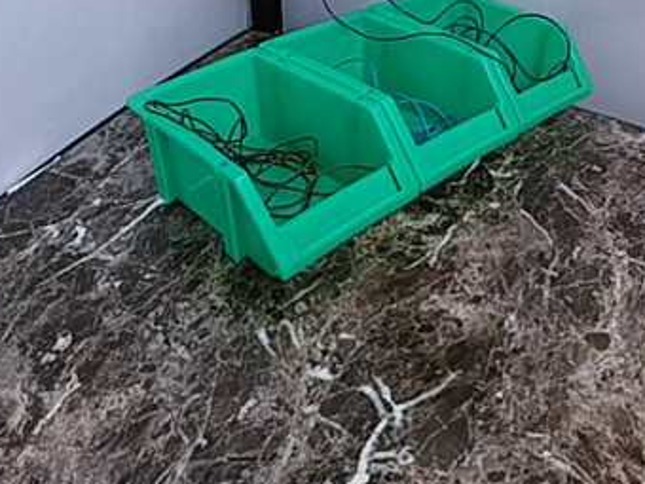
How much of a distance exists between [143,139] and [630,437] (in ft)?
1.48

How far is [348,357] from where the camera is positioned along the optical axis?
36.7cm

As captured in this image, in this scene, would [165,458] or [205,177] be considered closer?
[165,458]

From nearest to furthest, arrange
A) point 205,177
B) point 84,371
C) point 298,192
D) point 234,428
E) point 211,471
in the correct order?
point 211,471
point 234,428
point 84,371
point 205,177
point 298,192

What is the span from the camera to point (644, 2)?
0.56m

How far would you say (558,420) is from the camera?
12.86 inches

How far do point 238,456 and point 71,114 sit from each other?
15.96 inches

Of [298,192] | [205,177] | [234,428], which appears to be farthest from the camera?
[298,192]

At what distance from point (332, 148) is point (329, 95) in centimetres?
4.3

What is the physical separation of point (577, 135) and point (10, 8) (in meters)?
0.51

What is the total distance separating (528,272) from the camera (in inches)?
16.34

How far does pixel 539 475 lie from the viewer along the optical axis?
0.30 m

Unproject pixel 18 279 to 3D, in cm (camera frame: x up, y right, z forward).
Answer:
(-2.4, -21.5, 42.6)

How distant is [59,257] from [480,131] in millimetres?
322

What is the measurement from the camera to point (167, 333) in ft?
1.27

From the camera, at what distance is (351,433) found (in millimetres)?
328

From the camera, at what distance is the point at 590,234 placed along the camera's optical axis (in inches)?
17.47

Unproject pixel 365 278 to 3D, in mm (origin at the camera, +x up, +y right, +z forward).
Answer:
(-23, 27, 417)

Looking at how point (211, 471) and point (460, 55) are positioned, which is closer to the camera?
point (211, 471)

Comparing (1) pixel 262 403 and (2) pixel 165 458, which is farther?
(1) pixel 262 403

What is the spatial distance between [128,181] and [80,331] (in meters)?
0.16

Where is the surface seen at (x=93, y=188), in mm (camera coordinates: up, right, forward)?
(44, -184, 504)

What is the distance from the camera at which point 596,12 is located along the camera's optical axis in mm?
592
